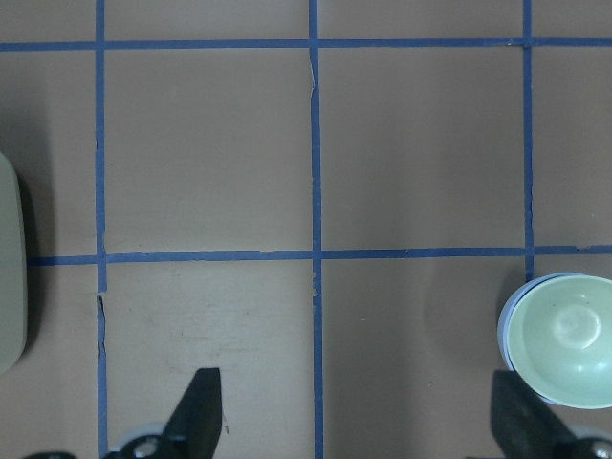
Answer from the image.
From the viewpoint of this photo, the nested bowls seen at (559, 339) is 48.7 centimeters away.
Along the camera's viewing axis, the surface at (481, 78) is 50.5 centimeters out.
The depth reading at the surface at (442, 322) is 50.4 centimeters.
